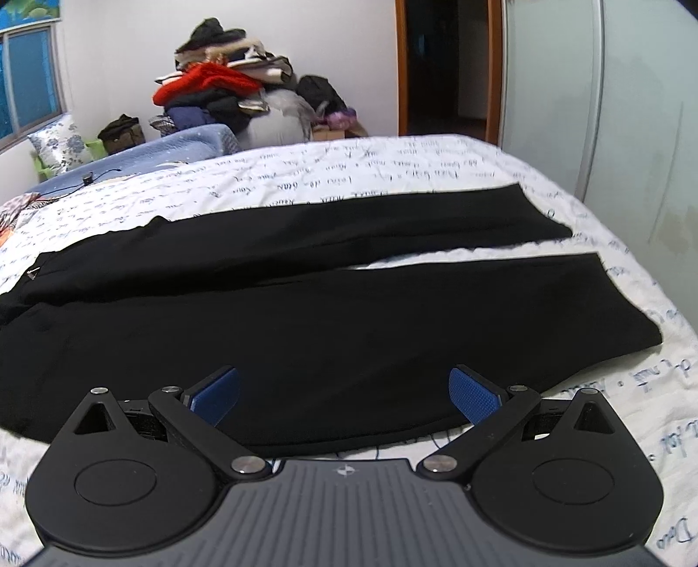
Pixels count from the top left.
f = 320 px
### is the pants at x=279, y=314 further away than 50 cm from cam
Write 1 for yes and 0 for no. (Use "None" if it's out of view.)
0

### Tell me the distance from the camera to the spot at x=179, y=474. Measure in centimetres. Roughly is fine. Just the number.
5

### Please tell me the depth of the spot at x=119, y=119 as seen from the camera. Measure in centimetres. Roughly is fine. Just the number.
213

